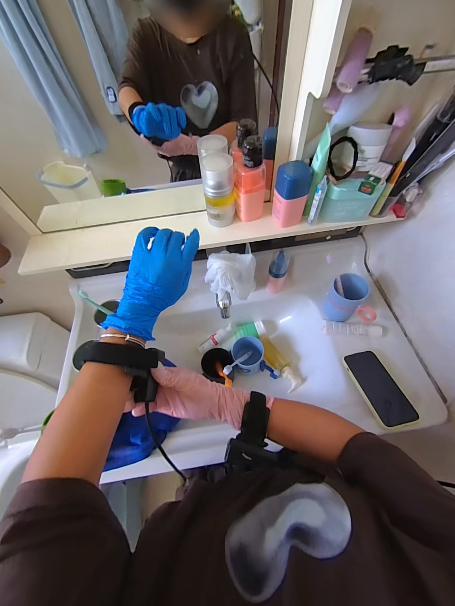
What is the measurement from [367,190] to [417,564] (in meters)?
0.443

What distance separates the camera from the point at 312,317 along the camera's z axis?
641 millimetres

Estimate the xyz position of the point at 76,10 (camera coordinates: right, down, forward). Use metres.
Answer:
(-0.700, -1.360, 1.091)

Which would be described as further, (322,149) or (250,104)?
(250,104)

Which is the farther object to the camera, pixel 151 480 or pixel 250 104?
pixel 151 480

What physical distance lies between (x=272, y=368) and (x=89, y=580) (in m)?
0.528

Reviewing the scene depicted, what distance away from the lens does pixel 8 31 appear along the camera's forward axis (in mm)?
1113

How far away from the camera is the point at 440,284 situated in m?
0.452

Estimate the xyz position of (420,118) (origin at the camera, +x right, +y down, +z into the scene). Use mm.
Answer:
(323, -309, 394)

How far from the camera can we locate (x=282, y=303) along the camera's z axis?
70.6cm

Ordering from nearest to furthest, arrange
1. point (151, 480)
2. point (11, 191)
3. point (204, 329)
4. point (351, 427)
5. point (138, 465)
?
point (351, 427), point (138, 465), point (204, 329), point (151, 480), point (11, 191)

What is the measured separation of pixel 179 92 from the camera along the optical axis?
735 millimetres

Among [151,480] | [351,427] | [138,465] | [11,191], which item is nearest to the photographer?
[351,427]

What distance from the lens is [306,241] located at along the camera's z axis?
66.3 centimetres

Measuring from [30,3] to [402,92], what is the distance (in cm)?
172.3

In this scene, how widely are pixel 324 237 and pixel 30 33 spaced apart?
67.32 inches

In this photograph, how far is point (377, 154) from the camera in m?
0.394

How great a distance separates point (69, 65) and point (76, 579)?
2.004 m

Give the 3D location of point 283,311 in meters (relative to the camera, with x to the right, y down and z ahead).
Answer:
(0.168, 0.027, 0.707)

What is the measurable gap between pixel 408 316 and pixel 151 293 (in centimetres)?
56.8

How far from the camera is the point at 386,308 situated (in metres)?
0.588

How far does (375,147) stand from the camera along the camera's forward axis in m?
0.384
